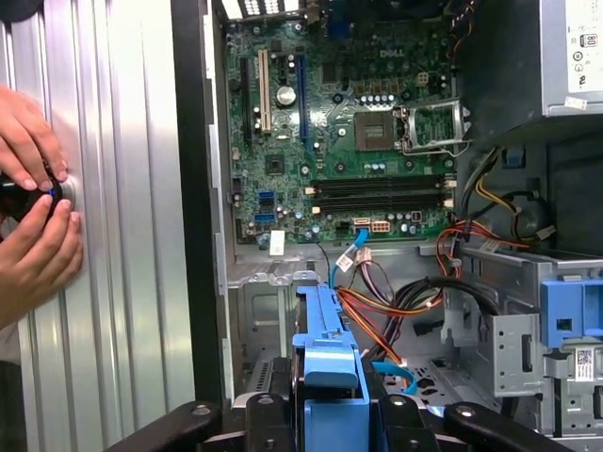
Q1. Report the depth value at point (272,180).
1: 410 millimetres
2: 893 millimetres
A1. 1

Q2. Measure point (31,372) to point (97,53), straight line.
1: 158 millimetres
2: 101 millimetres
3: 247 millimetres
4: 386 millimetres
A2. 4

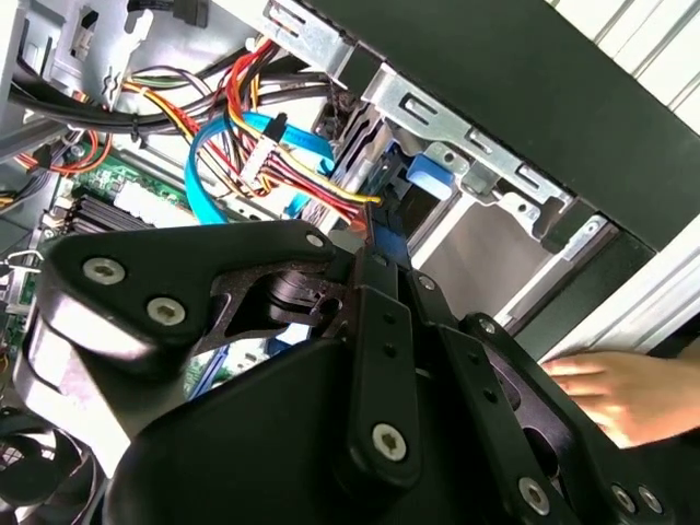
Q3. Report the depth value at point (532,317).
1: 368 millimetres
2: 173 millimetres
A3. 2

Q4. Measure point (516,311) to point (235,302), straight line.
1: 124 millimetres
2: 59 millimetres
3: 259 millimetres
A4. 1

